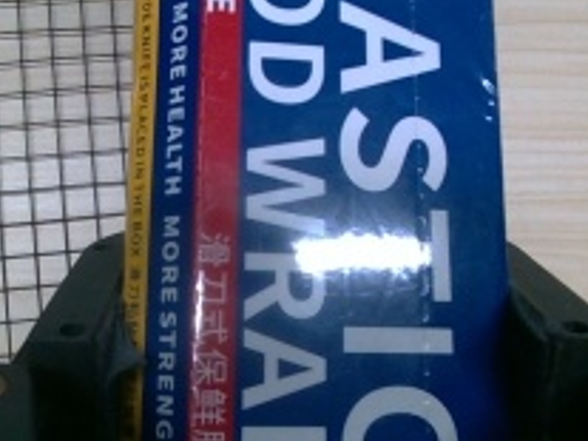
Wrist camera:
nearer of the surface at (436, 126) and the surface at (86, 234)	The surface at (436, 126)
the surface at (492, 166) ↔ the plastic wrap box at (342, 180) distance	2.1 cm
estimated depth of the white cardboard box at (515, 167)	White cardboard box not visible
